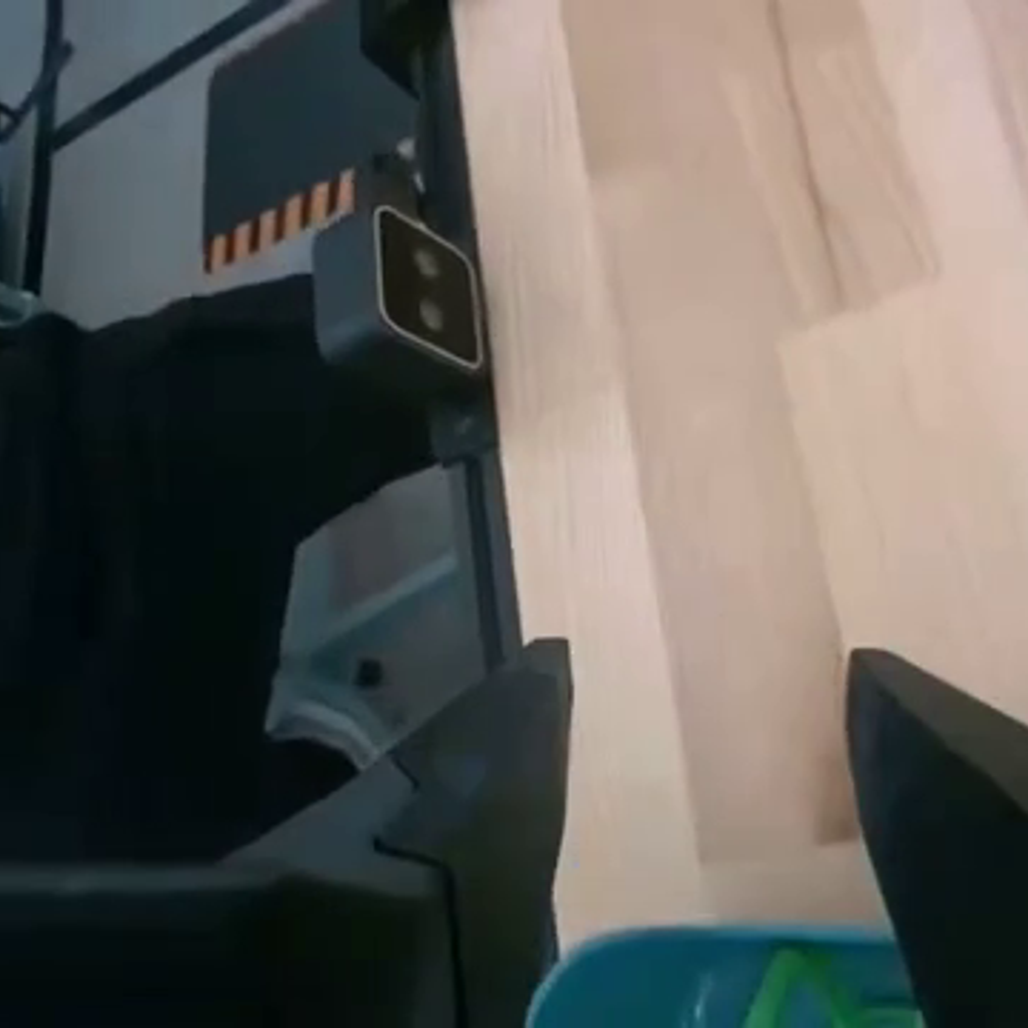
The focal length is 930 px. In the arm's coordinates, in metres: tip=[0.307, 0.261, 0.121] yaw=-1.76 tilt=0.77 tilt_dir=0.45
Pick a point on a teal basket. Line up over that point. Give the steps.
Teal basket: pixel (655, 975)
Going straight down, the gripper lands at: (944, 706)
Offset right in the image ≈ -0.057 m
Offset up in the image ≈ -0.057 m
Image right, in the arm's axes = (cos(yaw), sin(yaw)) = (cos(-1.76), sin(-1.76)) = (-0.188, -0.982)
Image up, in the arm's axes = (-sin(yaw), cos(yaw)) = (0.982, -0.188)
Move = offset right * image right + offset up * image up = -0.057 * (-0.188, -0.982) + (-0.057) * (0.982, -0.188) = (-0.045, 0.067) m
New position = tip + move = (0.307, 0.261) + (-0.045, 0.067) = (0.262, 0.328) m
Distance to move = sqrt((-0.045)^2 + 0.067^2) = 0.081 m
Lined up before moving (within 0.02 m)? 0.081 >= 0.02, so no
